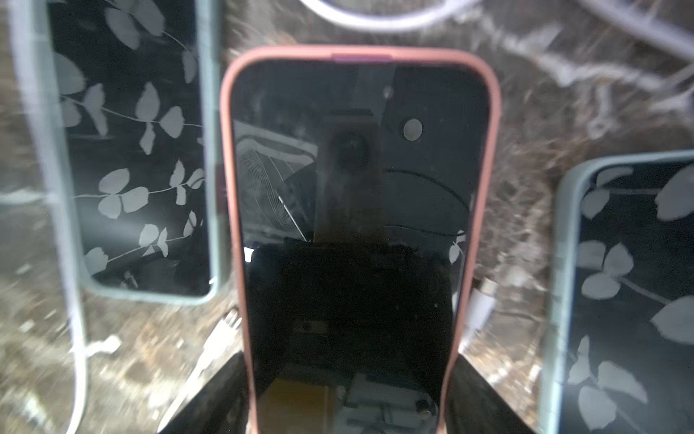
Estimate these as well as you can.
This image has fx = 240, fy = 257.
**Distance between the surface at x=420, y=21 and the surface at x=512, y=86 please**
The distance is about 4.5 cm.

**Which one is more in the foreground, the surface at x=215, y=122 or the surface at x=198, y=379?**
The surface at x=215, y=122.

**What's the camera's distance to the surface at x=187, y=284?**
About 11.8 cm from the camera.

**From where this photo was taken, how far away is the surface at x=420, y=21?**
Estimated at 9.7 cm.

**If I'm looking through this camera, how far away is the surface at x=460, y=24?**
9.7 cm.

